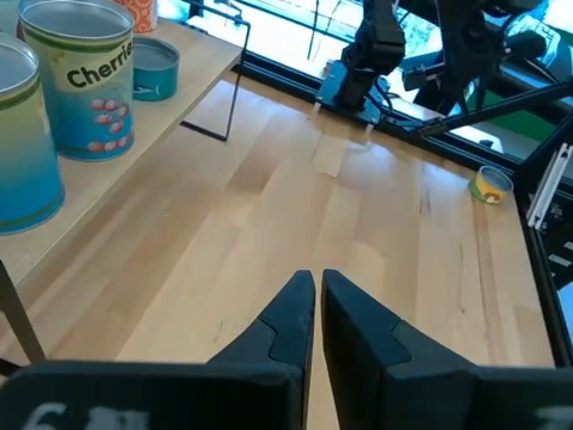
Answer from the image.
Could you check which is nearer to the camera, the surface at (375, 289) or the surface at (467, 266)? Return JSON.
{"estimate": "surface at (375, 289)"}
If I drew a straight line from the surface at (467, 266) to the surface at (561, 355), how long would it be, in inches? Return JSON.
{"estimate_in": 6.0}
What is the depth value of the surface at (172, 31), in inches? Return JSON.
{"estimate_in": 18.8}
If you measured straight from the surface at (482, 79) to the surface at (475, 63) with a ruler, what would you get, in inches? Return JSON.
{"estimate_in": 1.3}
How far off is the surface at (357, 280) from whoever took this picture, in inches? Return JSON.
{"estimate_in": 19.0}
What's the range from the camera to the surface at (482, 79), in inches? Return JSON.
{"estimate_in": 21.4}
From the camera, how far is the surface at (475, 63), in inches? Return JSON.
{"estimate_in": 20.5}
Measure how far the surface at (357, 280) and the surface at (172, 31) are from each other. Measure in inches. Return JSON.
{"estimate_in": 15.1}
